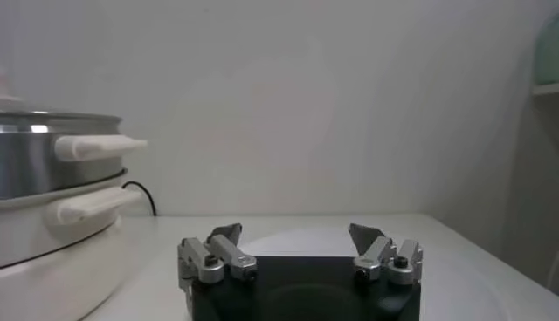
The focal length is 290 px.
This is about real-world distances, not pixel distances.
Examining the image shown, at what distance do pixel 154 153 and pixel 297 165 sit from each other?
12.96 inches

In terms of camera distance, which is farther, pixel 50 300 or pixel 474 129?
pixel 474 129

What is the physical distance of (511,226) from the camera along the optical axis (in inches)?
27.02

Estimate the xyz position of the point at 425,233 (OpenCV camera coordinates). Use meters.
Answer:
(0.276, 0.138, 0.549)

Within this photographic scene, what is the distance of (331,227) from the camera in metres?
0.592

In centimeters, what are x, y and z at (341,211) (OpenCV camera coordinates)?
(14.0, 11.8, 67.5)

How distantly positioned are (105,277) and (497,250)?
82.7 centimetres

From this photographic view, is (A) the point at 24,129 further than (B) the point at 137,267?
No

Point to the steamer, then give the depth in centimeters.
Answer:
(44,201), 25.7 centimeters

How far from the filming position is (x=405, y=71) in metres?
0.631

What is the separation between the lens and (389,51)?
2.045 ft

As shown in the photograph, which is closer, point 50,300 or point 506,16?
point 50,300

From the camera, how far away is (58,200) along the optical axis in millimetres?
266

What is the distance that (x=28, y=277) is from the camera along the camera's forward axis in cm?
25.4

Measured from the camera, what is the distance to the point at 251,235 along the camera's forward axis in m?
0.547

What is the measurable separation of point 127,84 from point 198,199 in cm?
30.6

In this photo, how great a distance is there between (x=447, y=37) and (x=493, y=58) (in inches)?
4.55

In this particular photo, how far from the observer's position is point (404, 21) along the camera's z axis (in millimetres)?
613
